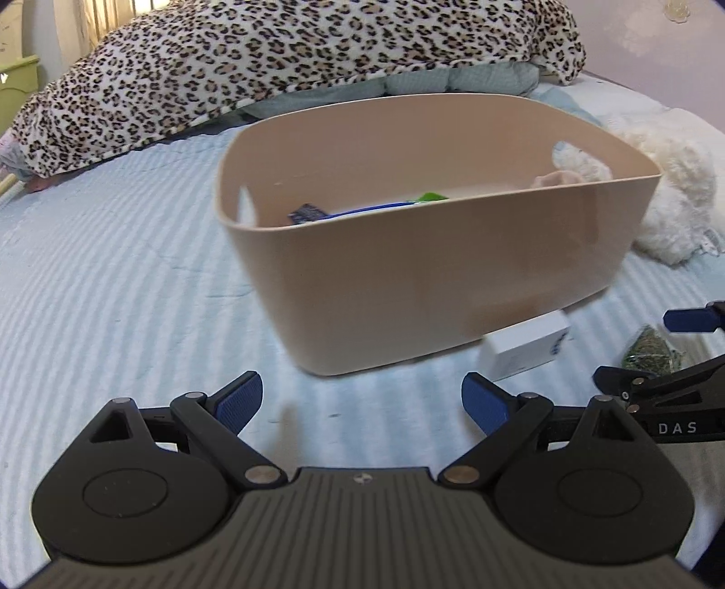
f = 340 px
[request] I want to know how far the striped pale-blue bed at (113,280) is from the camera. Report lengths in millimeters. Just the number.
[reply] 268
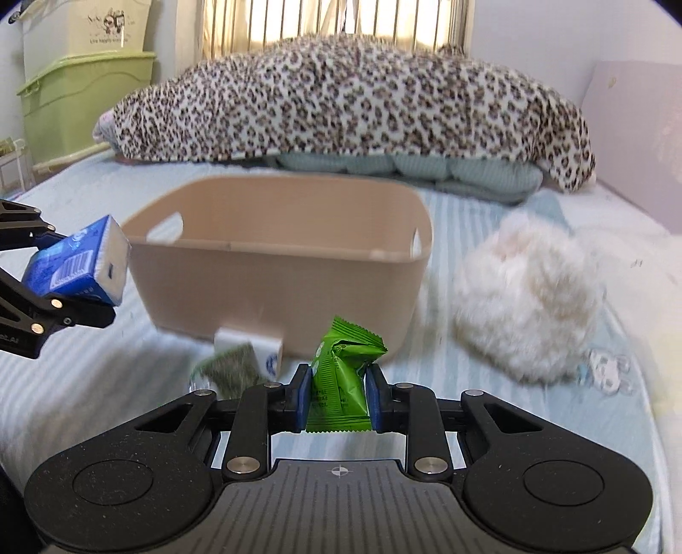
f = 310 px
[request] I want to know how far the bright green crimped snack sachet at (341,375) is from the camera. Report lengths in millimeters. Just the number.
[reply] 117
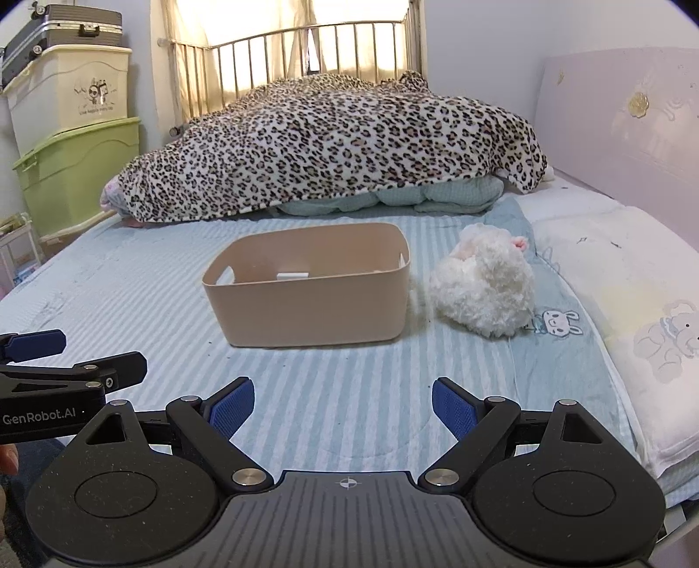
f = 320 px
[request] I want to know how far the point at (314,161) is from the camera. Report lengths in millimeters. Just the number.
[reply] 840
